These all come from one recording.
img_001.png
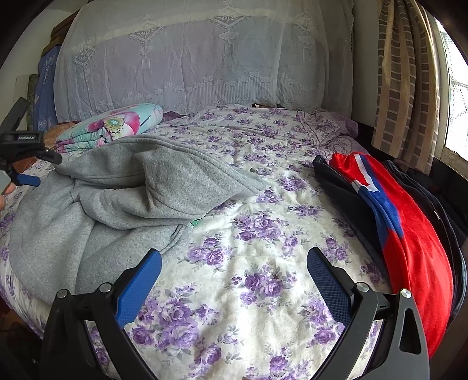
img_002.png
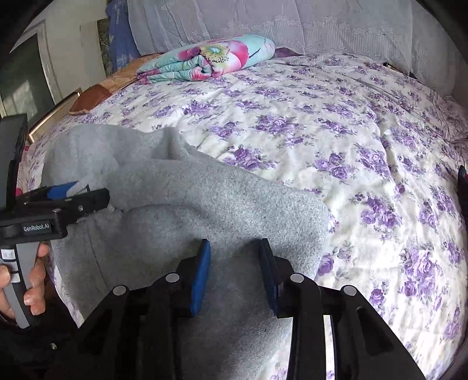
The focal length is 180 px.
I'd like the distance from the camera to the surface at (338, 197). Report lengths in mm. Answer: 154 millimetres
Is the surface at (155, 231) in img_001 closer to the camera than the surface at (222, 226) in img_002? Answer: No
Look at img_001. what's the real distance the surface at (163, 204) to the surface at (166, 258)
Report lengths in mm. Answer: 60 millimetres
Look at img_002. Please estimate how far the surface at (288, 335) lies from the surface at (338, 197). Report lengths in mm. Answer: 129 millimetres
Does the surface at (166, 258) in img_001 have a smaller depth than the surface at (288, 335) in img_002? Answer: No
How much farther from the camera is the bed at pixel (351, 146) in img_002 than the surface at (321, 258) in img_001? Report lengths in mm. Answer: 113 millimetres
